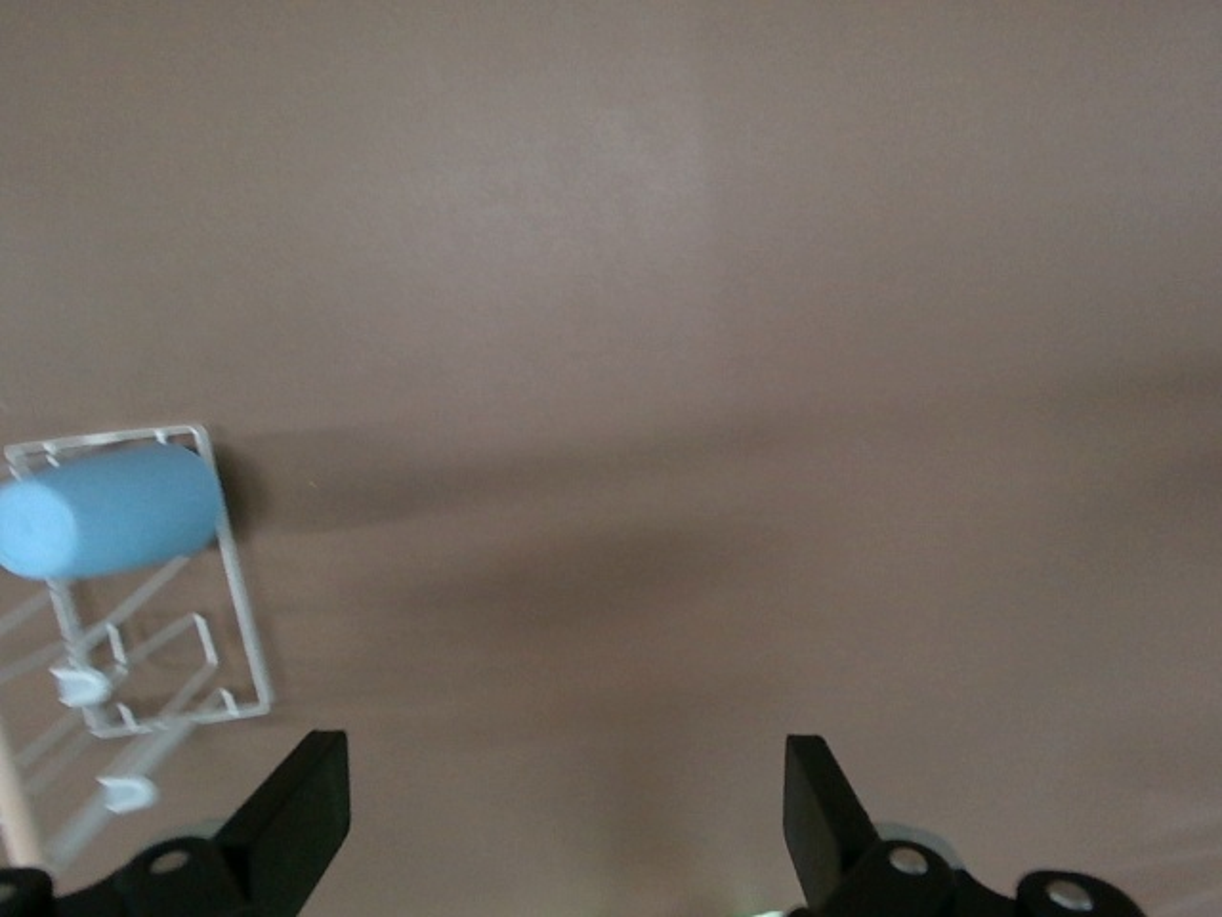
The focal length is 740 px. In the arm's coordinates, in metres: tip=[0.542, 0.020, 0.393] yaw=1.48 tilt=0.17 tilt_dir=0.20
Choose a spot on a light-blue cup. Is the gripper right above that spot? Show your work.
Light-blue cup: pixel (117, 511)
Where the gripper would land: (576, 420)
Gap right in the image ≈ -0.257 m
Gap up in the image ≈ -0.020 m
Image right, in the arm's axes = (cos(yaw), sin(yaw)) = (cos(1.48), sin(1.48)) = (0.091, 0.996)
Image up, in the arm's axes = (-sin(yaw), cos(yaw)) = (-0.996, 0.091)
Move = gap right × image right + gap up × image up = -0.257 × (0.091, 0.996) + (-0.020) × (-0.996, 0.091) = (-0.003, -0.258) m
Goal = tip + move = (0.542, 0.020) + (-0.003, -0.258) = (0.539, -0.238) m
Distance to move = √((-0.003)² + (-0.258)²) = 0.258 m
Lined up (within 0.02 m)? 0.258 ≥ 0.02, so no
